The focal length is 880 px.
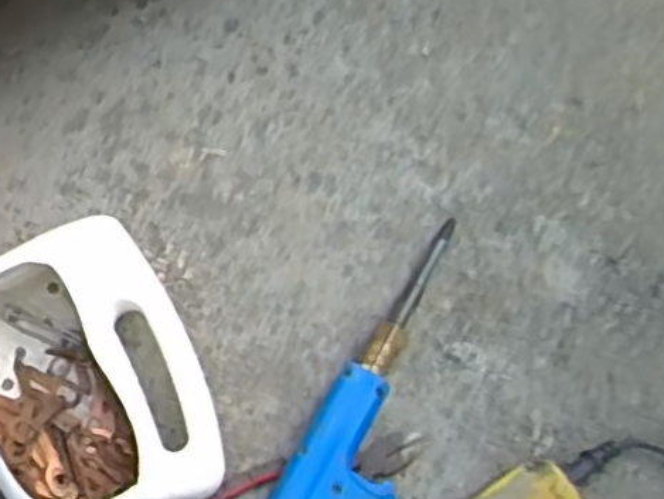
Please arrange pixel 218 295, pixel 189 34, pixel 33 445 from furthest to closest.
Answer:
pixel 189 34 > pixel 218 295 > pixel 33 445

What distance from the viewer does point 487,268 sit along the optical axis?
757 millimetres

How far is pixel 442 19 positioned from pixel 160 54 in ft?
0.882

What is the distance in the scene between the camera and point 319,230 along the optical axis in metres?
0.760

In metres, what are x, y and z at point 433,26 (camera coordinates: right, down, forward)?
(0.094, -0.211, 0.848)

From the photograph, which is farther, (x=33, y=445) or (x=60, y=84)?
(x=60, y=84)

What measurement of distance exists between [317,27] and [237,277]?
0.262 m

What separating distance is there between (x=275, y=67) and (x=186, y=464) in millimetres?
383

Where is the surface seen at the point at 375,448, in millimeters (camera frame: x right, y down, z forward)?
(32, 151, 680)

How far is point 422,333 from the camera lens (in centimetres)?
73.3

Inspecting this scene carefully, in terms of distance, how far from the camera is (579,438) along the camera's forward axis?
71.1 cm

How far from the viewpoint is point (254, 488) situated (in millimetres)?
665

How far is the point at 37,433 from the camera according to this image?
25.56 inches

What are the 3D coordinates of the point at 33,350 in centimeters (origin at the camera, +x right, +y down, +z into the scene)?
(-24.4, 8.3, 69.7)

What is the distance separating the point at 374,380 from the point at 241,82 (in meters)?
0.310

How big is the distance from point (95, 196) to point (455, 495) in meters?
0.387

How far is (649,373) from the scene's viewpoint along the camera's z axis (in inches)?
28.82

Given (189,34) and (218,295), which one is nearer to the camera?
(218,295)

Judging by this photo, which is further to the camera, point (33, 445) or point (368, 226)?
point (368, 226)

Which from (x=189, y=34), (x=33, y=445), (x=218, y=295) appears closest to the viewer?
(x=33, y=445)

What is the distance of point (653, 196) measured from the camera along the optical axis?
2.618ft

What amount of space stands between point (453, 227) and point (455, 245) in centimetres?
1.7

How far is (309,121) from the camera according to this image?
800 millimetres
